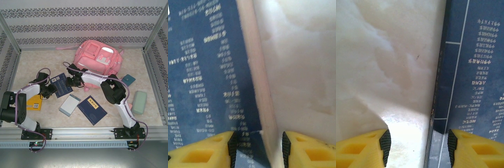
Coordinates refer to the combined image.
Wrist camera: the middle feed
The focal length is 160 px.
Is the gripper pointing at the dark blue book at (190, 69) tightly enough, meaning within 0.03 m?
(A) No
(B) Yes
A
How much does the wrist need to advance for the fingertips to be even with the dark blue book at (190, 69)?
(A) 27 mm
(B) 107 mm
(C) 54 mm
A
